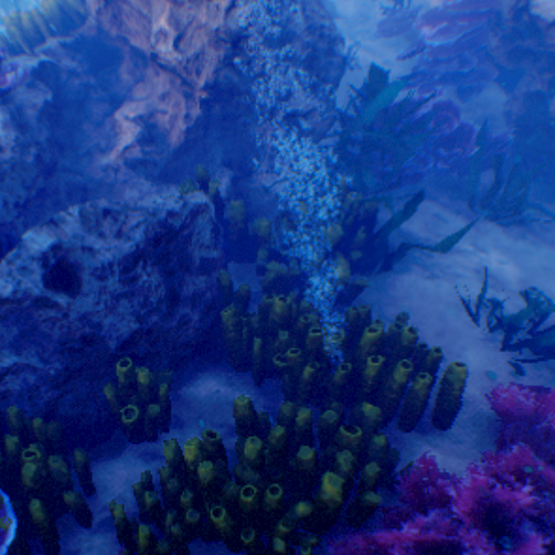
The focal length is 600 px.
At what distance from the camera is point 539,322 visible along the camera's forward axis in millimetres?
6952

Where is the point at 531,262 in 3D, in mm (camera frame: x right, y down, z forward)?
(2987, -72, 8036)

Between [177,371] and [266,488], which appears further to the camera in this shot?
[177,371]

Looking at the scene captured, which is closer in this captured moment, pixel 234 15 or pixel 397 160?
pixel 234 15

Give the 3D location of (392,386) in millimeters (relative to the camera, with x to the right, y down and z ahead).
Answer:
(871, 882, 4812)

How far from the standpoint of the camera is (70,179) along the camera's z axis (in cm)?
749

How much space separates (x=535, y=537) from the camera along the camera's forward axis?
3549 millimetres

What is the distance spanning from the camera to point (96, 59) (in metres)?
8.82

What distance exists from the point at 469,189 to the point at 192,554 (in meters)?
6.19

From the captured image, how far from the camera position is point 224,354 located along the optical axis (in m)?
5.81

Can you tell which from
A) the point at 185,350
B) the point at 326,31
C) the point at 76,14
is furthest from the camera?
the point at 76,14

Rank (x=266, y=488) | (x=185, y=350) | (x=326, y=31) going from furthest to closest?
(x=326, y=31)
(x=185, y=350)
(x=266, y=488)

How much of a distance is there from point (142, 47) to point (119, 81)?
63 centimetres

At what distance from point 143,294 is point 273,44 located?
12.1ft

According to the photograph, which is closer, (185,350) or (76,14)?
(185,350)

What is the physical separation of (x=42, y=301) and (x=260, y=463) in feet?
7.13

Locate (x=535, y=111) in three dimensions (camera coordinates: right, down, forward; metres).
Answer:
(3.26, -2.01, 9.16)

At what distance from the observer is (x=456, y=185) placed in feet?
30.0

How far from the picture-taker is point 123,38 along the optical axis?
27.5 ft

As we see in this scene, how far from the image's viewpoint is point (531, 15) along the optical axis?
8.32m

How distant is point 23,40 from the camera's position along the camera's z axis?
838cm

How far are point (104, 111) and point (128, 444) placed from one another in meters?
4.97

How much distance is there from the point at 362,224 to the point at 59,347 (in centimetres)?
394
